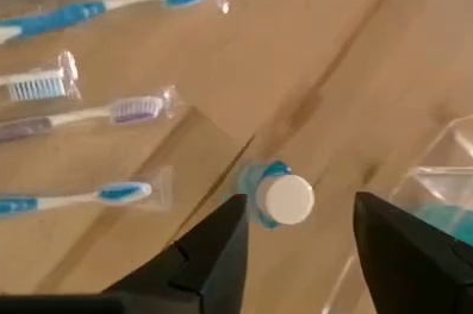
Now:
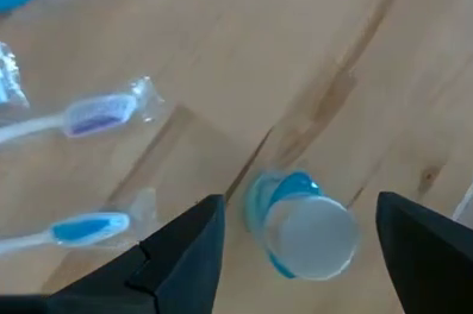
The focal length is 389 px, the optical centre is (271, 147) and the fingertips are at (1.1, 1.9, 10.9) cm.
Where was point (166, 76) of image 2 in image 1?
[185, 85]
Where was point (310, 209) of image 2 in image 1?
[289, 183]
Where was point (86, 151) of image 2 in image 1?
[122, 136]
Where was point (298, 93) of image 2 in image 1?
[279, 105]
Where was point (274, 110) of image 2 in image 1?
[261, 115]
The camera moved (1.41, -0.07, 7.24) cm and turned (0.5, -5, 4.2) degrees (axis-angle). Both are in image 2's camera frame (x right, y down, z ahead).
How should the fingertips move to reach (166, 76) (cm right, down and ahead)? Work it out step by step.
Match in image 1: (185, 85)
Lens distortion: small
With the camera's turn undone = (185, 85) rotated by (-0.5, 5, -4.2) degrees = (216, 95)
Shift in x = 216 - 166 = 50 px
Pixels from centre = 216 - 271 = -55 px
Depth = (focal length * move right - pixels from centre * move ahead) / shift = (389 * 1.41 - (-55) * 7.24) / 50 = (548.49 - (-398.2)) / 50 = 946.69 / 50 = 18.9 cm
Right of the camera = (x - centre x) * depth / focal length = (166 - 271) * 18.9 / 389 = -5.1 cm
Down from the camera = (y - centre y) * depth / focal length = (76 - 147) * 18.9 / 389 = -3.4 cm
Offset = (right, down, depth) - fingertips = (-5.1, -3.4, 18.9) - (1.1, 1.9, 10.9) = (-6.2, -5.3, 8.0) cm
Is that point where the fingertips would close? no
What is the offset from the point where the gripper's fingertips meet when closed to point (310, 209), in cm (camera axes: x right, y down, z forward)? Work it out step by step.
Match in image 1: (289, 183)
Lens distortion: small
With the camera's turn undone = (289, 183) rotated by (-0.5, 5, -4.2) degrees = (326, 184)
Shift in y = 184 - 209 = -25 px
Pixels from centre = 184 - 147 = 37 px
Depth = (focal length * move down - pixels from centre * move ahead) / shift = (389 * (-0.07) - 37 * 7.24) / (-25) = (-27.23 - 267.88) / (-25) = -295.11 / (-25) = 11.8 cm
Right of the camera = (x - centre x) * depth / focal length = (310 - 271) * 11.8 / 389 = 1.2 cm
Down from the camera = (y - centre y) * depth / focal length = (209 - 147) * 11.8 / 389 = 1.9 cm
Offset = (right, down, depth) - fingertips = (1.2, 1.9, 11.8) - (1.1, 1.9, 10.9) = (0.1, 0.0, 0.9) cm
Is that point where the fingertips would close? maybe
